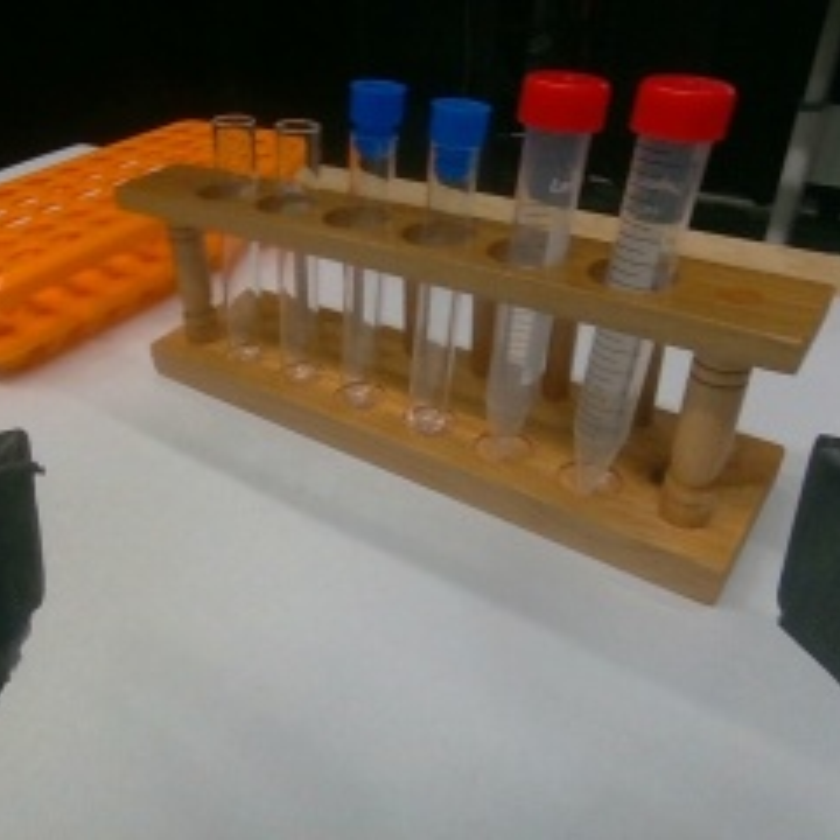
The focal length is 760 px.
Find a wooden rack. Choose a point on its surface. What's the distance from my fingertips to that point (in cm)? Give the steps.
Where the fingertips would meet: pixel (391, 463), depth ≈ 11.2 cm
Wooden rack: pixel (663, 526), depth ≈ 22.2 cm
Ahead = object depth - fingertip depth = 22.2 - 11.2 = 11.0 cm
Right of the fingertips ≈ 8.8 cm
Down from the fingertips ≈ 2.5 cm
Straight-line distance = √(ahead² + right² + down²) = √(11.0² + 8.8² + 2.5²) = 14.3 cm
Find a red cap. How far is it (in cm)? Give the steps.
Location: (684, 103)
Opposite edges: (633, 101), (731, 115)
Span in pixels = √((731 - 633)² + (115 - 101)²) = 99 px
Real span ≈ 2.1 cm
Distance from the camera = focal length · real span / span in pixels = 760 · 2.1 / 99 = 16.1 cm
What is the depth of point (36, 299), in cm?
36.8
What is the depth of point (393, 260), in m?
0.227
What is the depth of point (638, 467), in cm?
24.4
